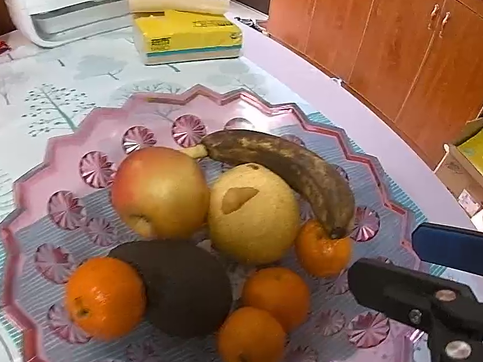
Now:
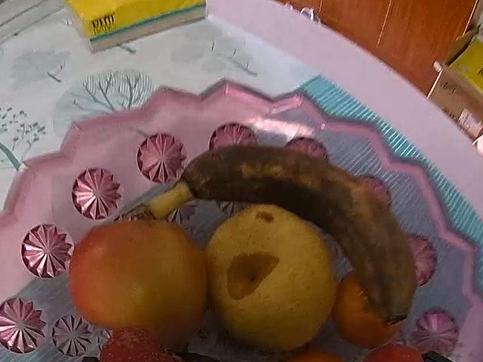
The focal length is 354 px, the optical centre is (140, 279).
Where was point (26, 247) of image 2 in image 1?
[83, 162]
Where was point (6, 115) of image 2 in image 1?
[69, 93]
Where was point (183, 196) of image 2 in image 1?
[200, 152]
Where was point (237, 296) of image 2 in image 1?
[226, 212]
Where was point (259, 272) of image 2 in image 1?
[243, 198]
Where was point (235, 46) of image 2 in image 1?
[257, 81]
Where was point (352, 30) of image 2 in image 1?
[374, 105]
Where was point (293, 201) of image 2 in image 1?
[274, 165]
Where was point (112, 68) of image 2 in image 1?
[160, 79]
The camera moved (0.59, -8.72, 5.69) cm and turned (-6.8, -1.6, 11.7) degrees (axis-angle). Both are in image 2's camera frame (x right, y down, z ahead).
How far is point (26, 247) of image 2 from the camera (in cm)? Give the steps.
Same point in image 1: (83, 162)
Lens distortion: too large to triangulate
Depth by eye ≈ 18.0 cm
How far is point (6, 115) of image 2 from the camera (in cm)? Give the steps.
Same point in image 1: (69, 93)
Lens distortion: too large to triangulate
Depth by eye ≈ 29.6 cm
